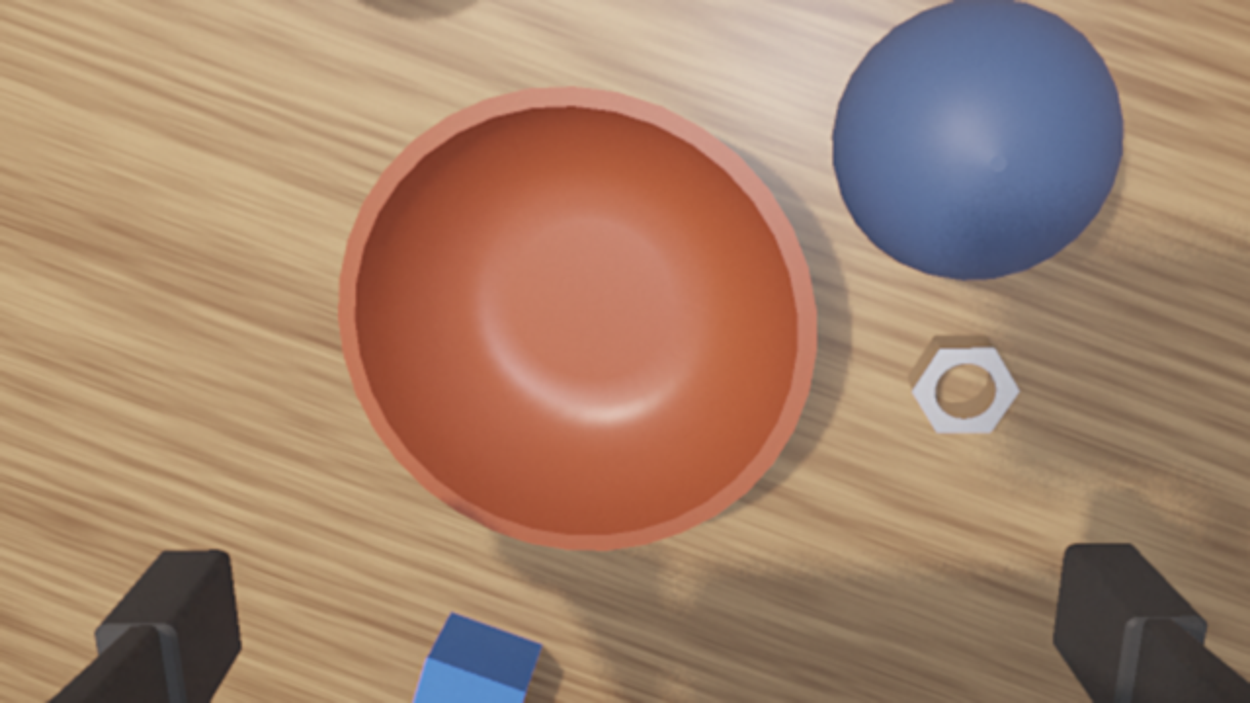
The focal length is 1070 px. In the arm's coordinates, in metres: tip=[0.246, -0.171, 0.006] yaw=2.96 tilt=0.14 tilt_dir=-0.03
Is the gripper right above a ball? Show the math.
Ball: at (977, 139)
Going straight down, the gripper lands at: (686, 418)
Gap right in the picture ~ 0.042 m
Gap up in the picture ~ 0.057 m
Picture right, in the arm's axes = (cos(yaw), sin(yaw)) = (cos(2.96), sin(2.96)) = (-0.984, 0.181)
Picture up, in the arm's axes = (-sin(yaw), cos(yaw)) = (-0.181, -0.984)
Move = gap right * picture right + gap up * picture up = 0.042 * (-0.984, 0.181) + 0.057 * (-0.181, -0.984) = (-0.052, -0.048) m
New position = tip + move = (0.246, -0.171) + (-0.052, -0.048) = (0.194, -0.219) m
Length of the move = sqrt((-0.052)**2 + (-0.048)**2) = 0.071 m
Lined up (within 0.02 m)? 0.071 >= 0.02, so no
